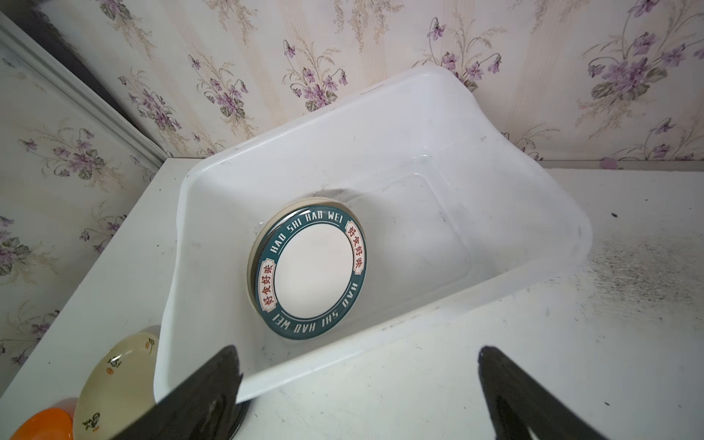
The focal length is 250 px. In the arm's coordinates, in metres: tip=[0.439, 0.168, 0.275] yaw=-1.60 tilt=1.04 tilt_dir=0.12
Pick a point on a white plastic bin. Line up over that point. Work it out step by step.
White plastic bin: pixel (473, 225)
Where the gripper would land: (403, 375)
Offset right in the image ≈ 0.127 m
Offset up in the image ≈ 0.186 m
Image right, in the arm's axes = (cos(yaw), sin(yaw)) = (cos(-1.60), sin(-1.60)) = (-0.029, -1.000)
Image up, in the arm's axes = (-sin(yaw), cos(yaw)) = (1.000, -0.029)
Move = offset right * image right + offset up * image up = 0.127 * (-0.029, -1.000) + 0.186 * (1.000, -0.029) = (0.182, -0.132) m
Target = tip + move = (0.439, 0.168) + (0.182, -0.132) = (0.621, 0.036) m
Length of the move = sqrt(0.182^2 + (-0.132)^2) = 0.225 m
Lined up to begin with (within 0.02 m)? 0.225 >= 0.02, so no
